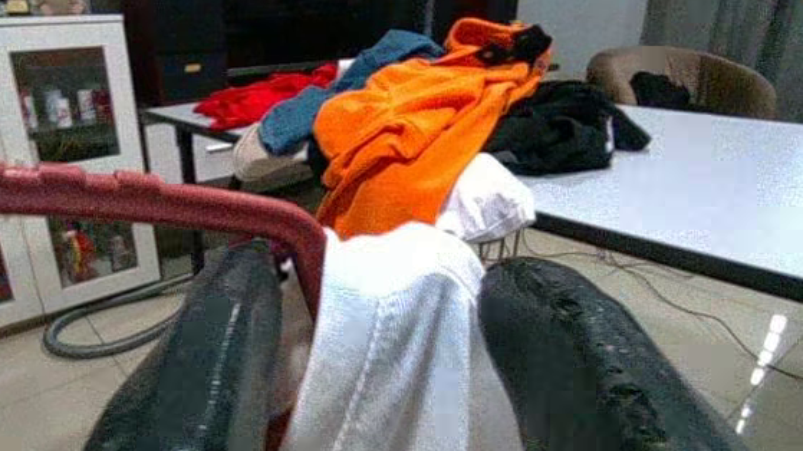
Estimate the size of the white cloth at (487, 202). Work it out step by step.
Real size ≈ 9.0 cm
Endpoints: (455, 186), (528, 223)
Size in the image = sqrt((528 - 455)^2 + (223 - 186)^2) = 82 px
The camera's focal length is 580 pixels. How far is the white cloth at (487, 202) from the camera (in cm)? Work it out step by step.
Depth = focal length * real size / size in the image = 580 * 9.0 / 82 = 63.7 cm
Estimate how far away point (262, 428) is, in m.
0.073
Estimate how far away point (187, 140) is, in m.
1.135
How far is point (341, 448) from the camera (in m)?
0.099
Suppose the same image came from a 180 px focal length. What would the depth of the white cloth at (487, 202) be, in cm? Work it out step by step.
Depth = focal length * real size / size in the image = 180 * 9.0 / 82 = 19.8 cm
